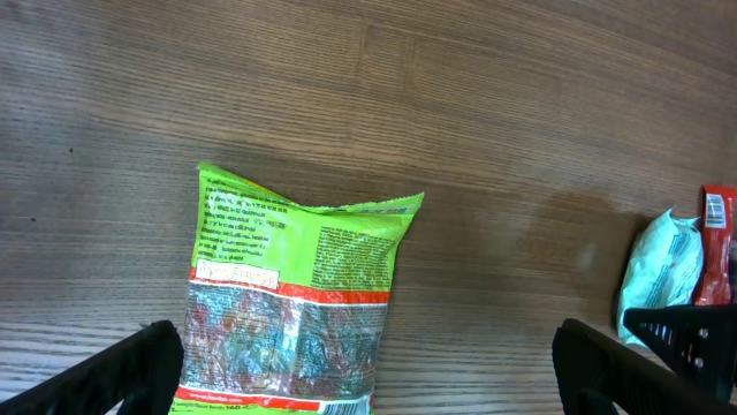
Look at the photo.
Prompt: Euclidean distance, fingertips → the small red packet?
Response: about 17.0 inches

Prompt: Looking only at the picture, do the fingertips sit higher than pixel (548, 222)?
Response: no

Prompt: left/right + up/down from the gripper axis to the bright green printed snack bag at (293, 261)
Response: 1.8 inches left; 2.3 inches down

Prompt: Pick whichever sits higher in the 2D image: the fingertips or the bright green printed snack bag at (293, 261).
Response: the bright green printed snack bag at (293, 261)

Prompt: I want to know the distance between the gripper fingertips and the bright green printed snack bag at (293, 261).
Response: about 5.6 inches

